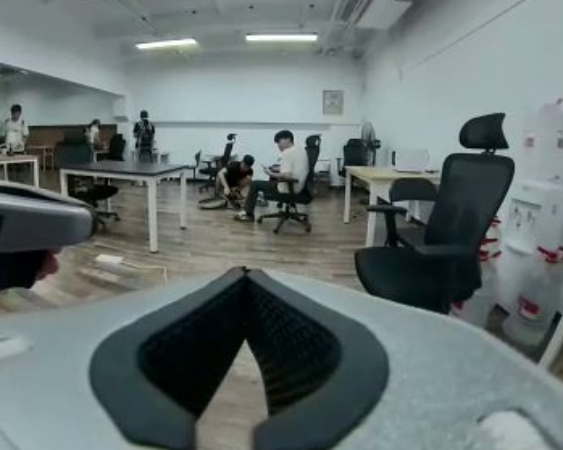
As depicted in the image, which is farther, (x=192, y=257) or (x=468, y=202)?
(x=192, y=257)

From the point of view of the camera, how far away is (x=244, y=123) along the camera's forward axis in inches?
190.11

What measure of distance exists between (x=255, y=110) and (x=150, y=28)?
106.06 inches

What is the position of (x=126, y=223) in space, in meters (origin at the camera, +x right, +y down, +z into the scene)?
(-1.845, 0.063, 2.637)

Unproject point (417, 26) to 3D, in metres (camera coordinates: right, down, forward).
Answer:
(1.856, -2.351, 2.283)

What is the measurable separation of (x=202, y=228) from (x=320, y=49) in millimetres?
4179

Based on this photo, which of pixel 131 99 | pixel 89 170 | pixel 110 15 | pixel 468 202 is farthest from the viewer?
pixel 131 99

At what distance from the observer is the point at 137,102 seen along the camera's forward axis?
4.64 meters

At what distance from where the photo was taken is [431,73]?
7.518 ft

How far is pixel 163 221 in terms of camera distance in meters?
2.85

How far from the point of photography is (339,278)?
1970 mm

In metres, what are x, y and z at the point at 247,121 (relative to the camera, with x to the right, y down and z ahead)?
(-0.696, -2.170, 4.810)

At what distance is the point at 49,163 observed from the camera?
440.4 cm

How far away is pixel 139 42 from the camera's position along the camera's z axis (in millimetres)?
3134

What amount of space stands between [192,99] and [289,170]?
349.0 centimetres

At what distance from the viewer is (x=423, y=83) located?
2.50 metres

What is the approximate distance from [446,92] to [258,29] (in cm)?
330.3

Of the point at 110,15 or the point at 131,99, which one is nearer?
the point at 110,15

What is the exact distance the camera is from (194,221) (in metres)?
2.95

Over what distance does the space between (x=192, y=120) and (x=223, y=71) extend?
1294 mm

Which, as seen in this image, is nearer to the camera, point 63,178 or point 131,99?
point 63,178

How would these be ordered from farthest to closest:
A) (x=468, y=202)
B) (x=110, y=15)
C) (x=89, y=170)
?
(x=110, y=15) > (x=89, y=170) > (x=468, y=202)

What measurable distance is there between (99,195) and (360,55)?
212.17 inches
